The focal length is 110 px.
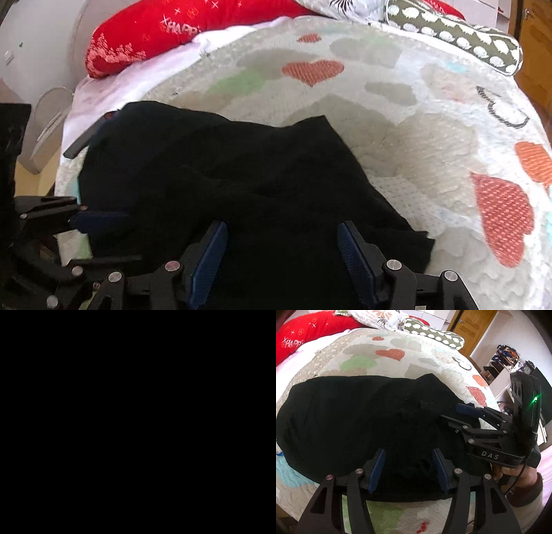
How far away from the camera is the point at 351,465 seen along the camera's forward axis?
0.10 meters

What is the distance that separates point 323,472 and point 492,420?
266 millimetres

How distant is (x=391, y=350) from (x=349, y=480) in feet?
1.18

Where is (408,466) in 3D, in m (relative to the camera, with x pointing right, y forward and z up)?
(0.000, 0.118, -0.052)

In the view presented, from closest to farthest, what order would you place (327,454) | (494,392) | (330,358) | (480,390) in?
(327,454) → (330,358) → (480,390) → (494,392)

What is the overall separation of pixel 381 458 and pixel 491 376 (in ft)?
7.89

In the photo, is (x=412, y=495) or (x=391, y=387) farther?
(x=391, y=387)

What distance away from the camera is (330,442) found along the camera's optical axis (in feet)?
0.35

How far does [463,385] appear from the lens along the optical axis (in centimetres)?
27.8

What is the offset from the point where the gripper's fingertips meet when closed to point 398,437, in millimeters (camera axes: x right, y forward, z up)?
(-12, 1, 16)

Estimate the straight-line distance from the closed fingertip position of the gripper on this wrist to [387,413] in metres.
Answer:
0.06

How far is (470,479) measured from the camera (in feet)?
0.21

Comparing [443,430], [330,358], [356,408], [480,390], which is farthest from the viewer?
[480,390]

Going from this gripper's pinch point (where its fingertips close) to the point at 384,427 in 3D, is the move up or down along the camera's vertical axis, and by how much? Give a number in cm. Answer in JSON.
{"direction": "up", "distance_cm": 2.9}

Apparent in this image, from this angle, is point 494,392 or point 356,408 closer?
point 356,408

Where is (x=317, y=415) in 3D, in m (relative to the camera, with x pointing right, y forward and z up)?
(-0.128, 0.109, 0.010)

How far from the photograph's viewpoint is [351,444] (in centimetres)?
11.4

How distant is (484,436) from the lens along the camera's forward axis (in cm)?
10.1

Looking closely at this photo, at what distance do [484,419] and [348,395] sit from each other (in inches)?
9.10

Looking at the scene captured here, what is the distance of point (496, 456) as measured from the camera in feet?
0.26

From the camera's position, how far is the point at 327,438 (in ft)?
0.35

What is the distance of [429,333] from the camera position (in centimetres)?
45.7

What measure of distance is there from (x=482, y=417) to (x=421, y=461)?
5.53 inches

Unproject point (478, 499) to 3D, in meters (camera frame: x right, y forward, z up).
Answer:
(0.050, 0.049, -0.054)

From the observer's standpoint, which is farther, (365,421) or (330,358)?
(330,358)

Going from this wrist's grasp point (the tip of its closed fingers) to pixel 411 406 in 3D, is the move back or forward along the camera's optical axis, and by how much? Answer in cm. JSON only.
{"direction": "forward", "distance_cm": 2.6}

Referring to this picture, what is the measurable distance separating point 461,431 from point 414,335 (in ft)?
1.99
